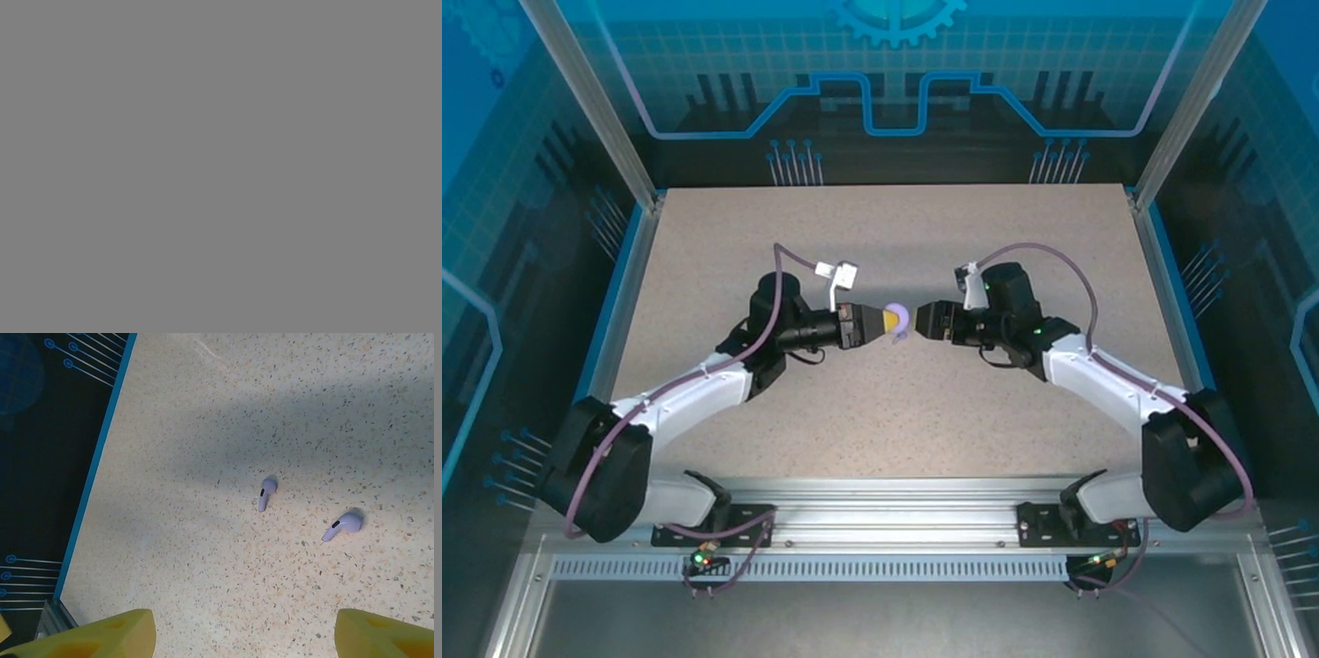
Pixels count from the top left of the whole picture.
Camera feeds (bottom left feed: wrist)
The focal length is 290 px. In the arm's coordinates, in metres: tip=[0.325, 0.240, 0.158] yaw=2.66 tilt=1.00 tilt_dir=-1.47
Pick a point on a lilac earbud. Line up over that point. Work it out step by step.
Lilac earbud: pixel (267, 493)
Where the gripper would land: (386, 615)
Offset right in the picture: about -0.086 m
Offset up in the picture: about 0.111 m
Picture right, in the arm's axes = (cos(yaw), sin(yaw)) = (cos(2.66), sin(2.66)) = (-0.886, 0.463)
Picture up, in the arm's axes = (-sin(yaw), cos(yaw)) = (-0.463, -0.886)
Move = offset right * picture right + offset up * picture up = -0.086 * (-0.886, 0.463) + 0.111 * (-0.463, -0.886) = (0.025, -0.138) m
New position = tip + move = (0.325, 0.240) + (0.025, -0.138) = (0.350, 0.102) m
Distance to move = sqrt(0.025^2 + (-0.138)^2) = 0.140 m
Lined up before moving (within 0.02 m)? 0.140 >= 0.02, so no
